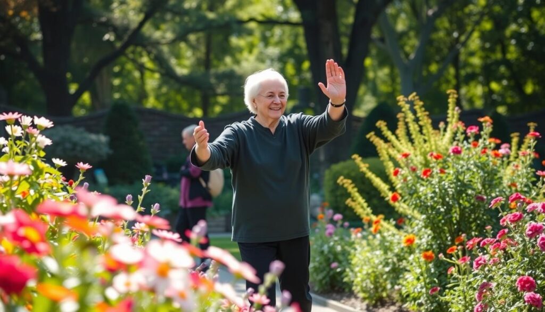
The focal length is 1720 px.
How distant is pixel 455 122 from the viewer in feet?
50.8

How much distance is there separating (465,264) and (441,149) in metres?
3.81

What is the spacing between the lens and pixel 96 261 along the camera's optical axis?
400 centimetres

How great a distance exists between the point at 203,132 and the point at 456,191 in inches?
204

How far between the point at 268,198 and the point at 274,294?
64 cm

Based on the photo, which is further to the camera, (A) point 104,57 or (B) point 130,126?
(A) point 104,57

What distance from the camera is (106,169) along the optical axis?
43.9 metres

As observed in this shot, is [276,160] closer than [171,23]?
Yes

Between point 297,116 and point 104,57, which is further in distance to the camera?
point 104,57

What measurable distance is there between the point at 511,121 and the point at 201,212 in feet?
114

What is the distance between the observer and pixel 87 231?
13.1 ft

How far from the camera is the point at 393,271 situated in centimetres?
1523

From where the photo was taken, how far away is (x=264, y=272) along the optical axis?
9.76 m

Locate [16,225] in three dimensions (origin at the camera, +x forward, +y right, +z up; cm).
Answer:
(381, -57, -15)

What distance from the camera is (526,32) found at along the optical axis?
212ft

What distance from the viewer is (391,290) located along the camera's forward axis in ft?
50.0

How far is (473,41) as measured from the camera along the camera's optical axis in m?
74.3

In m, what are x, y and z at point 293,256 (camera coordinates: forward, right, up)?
(9.94, 0.12, -0.58)

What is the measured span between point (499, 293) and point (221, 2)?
42.7 metres

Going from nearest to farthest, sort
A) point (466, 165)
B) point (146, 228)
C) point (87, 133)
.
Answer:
point (146, 228), point (466, 165), point (87, 133)

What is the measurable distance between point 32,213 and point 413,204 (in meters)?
7.60

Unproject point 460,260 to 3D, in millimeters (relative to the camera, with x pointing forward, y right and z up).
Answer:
(11359, 1243, -686)

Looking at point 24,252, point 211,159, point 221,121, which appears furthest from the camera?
point 221,121
